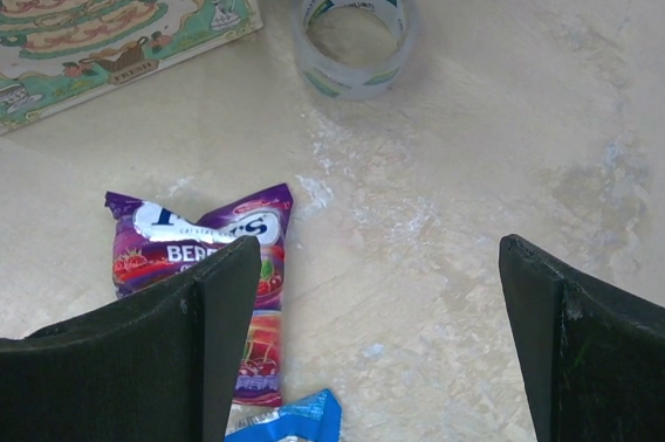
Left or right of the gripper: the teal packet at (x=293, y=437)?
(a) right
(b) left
b

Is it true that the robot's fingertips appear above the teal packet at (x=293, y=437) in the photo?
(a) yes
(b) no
a

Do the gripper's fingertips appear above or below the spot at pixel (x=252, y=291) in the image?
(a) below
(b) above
b

